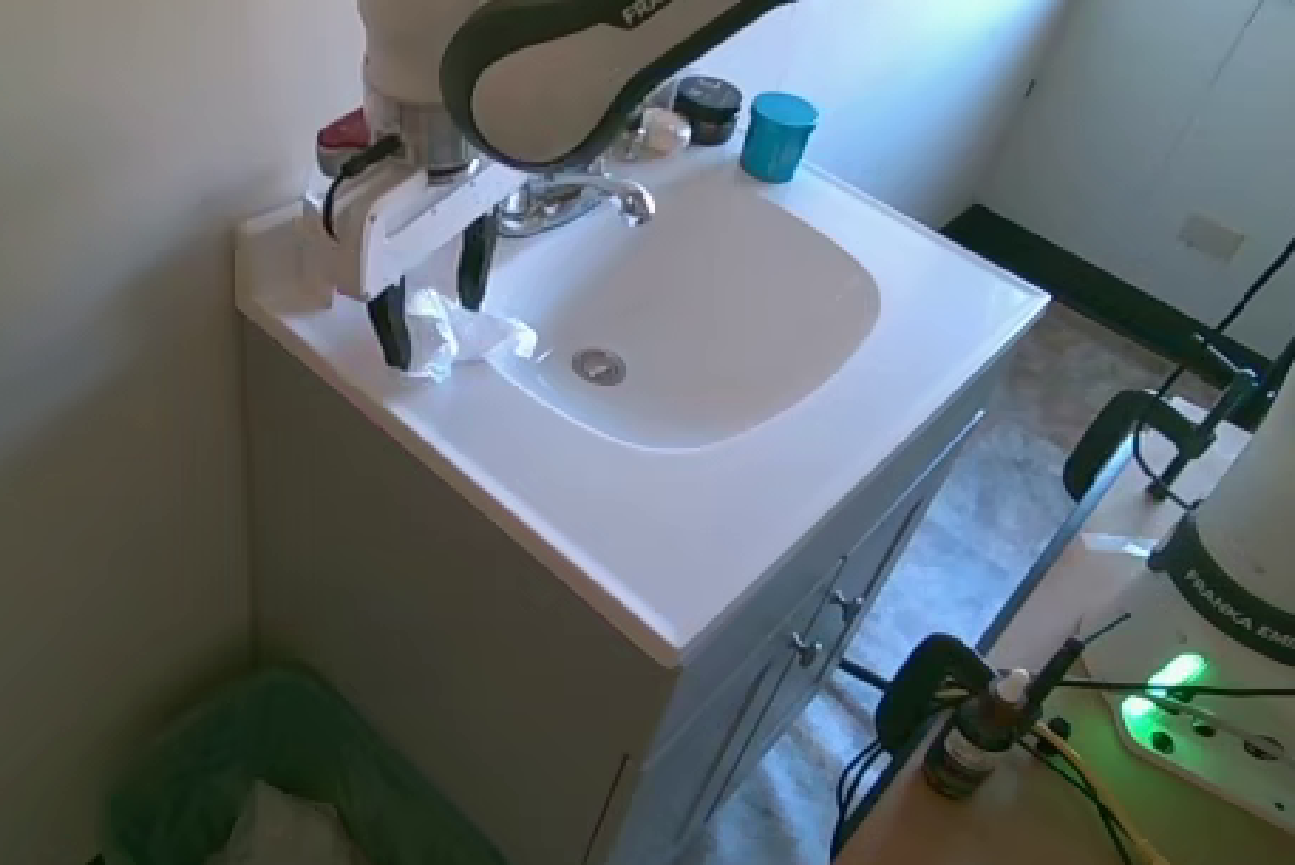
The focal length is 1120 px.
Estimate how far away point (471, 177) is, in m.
0.786
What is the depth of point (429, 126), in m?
0.701
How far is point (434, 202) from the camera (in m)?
0.762
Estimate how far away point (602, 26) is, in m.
0.557
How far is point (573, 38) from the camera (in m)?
0.561
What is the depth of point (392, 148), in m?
0.717
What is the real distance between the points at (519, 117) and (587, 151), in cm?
4.4
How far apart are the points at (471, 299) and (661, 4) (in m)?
0.377
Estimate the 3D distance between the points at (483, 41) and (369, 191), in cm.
16.0
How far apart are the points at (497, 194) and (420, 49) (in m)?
0.173
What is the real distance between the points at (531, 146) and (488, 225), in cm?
25.7
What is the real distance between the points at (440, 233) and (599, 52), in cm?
24.8
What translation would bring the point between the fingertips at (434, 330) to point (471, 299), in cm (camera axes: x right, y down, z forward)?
2.8, -2.6, 1.6
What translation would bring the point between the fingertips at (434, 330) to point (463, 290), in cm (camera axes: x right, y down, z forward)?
2.1, -3.2, 1.6
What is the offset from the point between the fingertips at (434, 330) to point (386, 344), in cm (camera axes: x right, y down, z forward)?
-3.3, 1.3, -4.0
